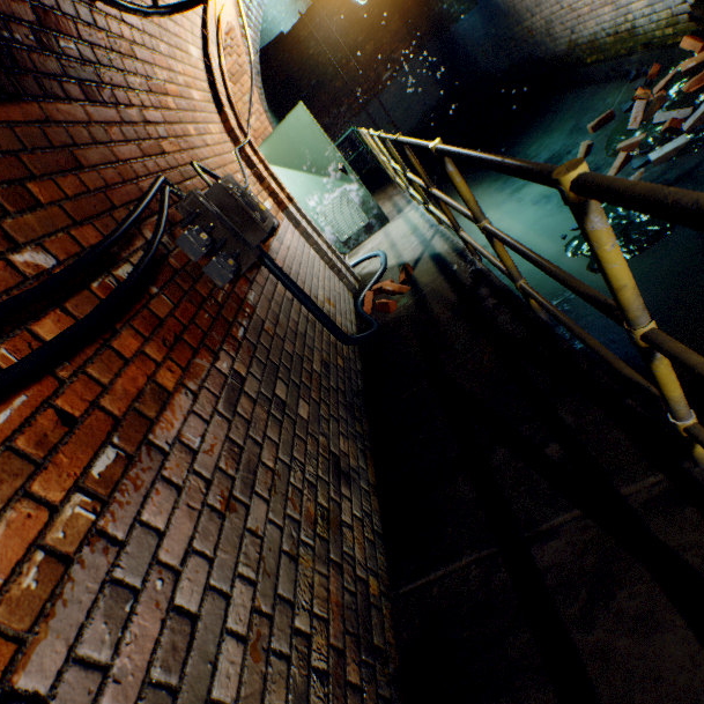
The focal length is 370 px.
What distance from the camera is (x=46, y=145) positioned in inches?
56.7

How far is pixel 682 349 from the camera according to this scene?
930 mm

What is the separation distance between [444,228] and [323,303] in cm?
194

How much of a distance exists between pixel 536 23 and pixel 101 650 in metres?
8.84

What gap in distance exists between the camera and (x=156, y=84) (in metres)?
2.59

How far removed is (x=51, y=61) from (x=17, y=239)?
1060 millimetres

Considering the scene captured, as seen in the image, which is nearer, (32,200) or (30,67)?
(32,200)

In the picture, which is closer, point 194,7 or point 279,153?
point 194,7

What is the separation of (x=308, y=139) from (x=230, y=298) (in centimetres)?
428

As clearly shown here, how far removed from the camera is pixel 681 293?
298 cm

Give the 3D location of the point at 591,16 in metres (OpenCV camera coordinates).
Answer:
(3.24, -4.55, 5.09)

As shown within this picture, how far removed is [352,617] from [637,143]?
5.48m

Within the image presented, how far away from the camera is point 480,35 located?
26.2ft

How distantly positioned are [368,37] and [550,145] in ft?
24.0

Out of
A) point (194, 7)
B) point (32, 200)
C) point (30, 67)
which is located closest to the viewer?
point (32, 200)

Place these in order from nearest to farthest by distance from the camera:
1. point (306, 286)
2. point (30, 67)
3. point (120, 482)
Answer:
1. point (120, 482)
2. point (30, 67)
3. point (306, 286)

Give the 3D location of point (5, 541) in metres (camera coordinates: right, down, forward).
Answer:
(-0.73, 0.40, 0.77)

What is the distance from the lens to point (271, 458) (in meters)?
1.65

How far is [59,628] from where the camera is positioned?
2.52 ft

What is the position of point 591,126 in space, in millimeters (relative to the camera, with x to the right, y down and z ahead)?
(3214, -3031, 5039)

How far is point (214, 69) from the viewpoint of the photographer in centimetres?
376

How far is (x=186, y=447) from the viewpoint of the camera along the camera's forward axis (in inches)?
51.2
